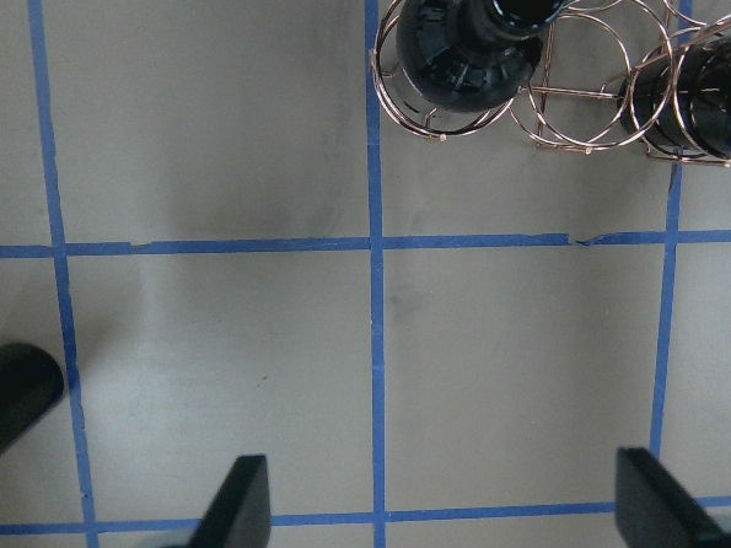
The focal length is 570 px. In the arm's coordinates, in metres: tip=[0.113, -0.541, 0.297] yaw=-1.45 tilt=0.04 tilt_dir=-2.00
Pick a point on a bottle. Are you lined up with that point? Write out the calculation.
Bottle: pixel (479, 63)
Going straight down, the gripper lands at: (398, 283)
Offset right in the image ≈ 0.031 m
Offset up in the image ≈ 0.131 m
Image right, in the arm's axes = (cos(yaw), sin(yaw)) = (cos(-1.45), sin(-1.45)) = (0.121, -0.993)
Image up, in the arm's axes = (-sin(yaw), cos(yaw)) = (0.993, 0.121)
Move = offset right × image right + offset up × image up = 0.031 × (0.121, -0.993) + 0.131 × (0.993, 0.121) = (0.134, -0.015) m
New position = tip + move = (0.113, -0.541) + (0.134, -0.015) = (0.247, -0.556) m
Length of the move = √(0.134² + (-0.015)²) = 0.135 m
Lined up (within 0.02 m)? 0.135 ≥ 0.02, so no
